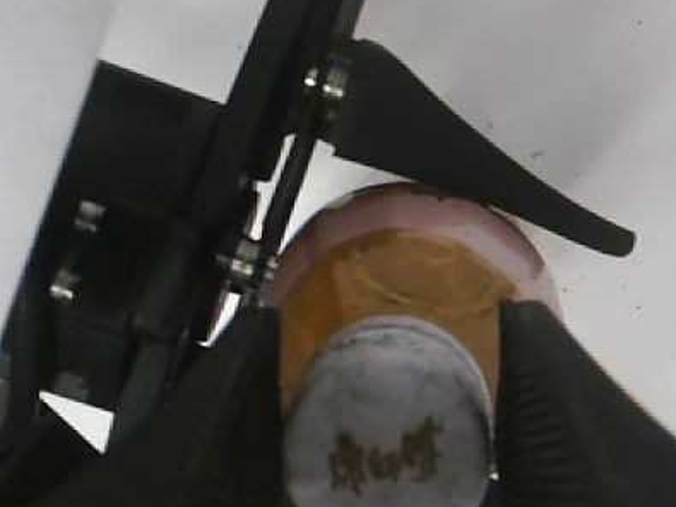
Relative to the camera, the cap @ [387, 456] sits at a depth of 11.0 cm.
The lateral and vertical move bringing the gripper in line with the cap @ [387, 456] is 0.1 cm to the left and 0.3 cm down.
